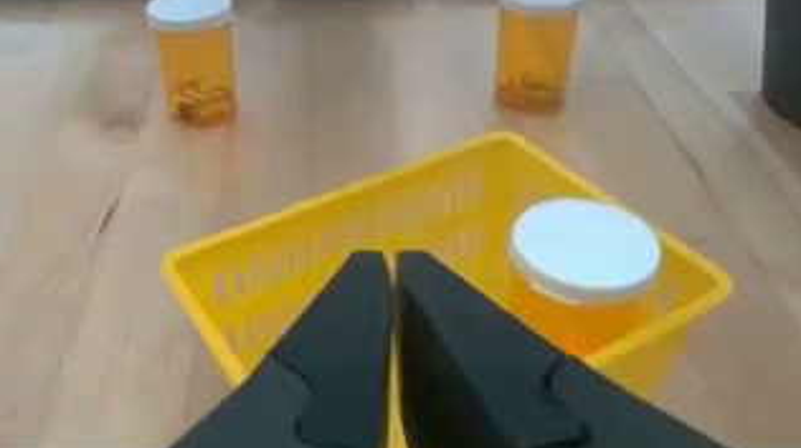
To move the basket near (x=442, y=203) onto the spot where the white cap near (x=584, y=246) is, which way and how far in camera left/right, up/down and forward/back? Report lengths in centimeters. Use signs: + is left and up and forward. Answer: (-3.5, -1.0, -6.9)
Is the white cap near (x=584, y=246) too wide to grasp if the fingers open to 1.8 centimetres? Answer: Yes
